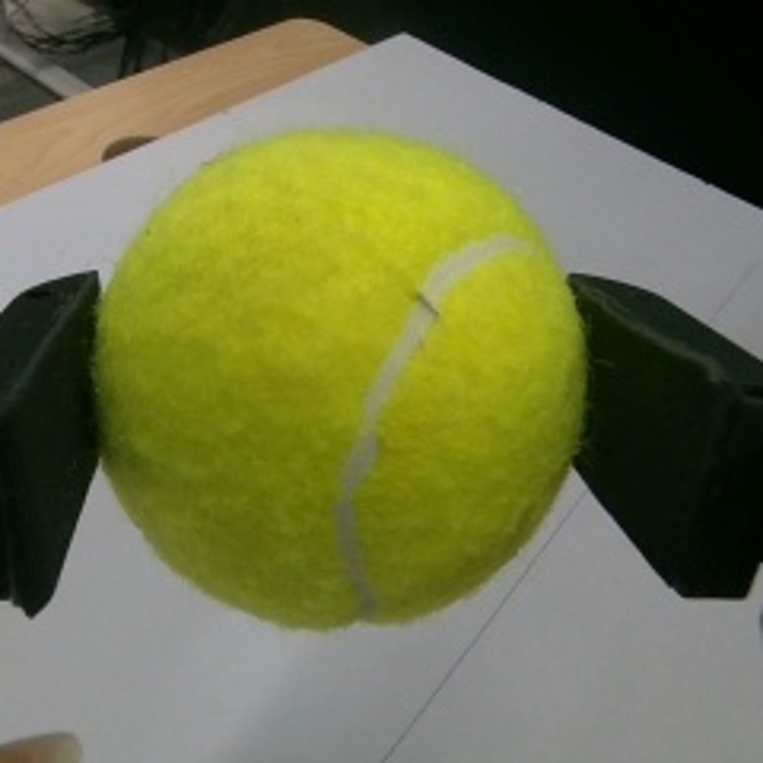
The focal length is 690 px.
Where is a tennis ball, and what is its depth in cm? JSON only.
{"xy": [338, 351], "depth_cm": 6.3}
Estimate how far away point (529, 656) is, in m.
0.233
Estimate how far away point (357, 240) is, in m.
0.066
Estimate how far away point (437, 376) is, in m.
0.064
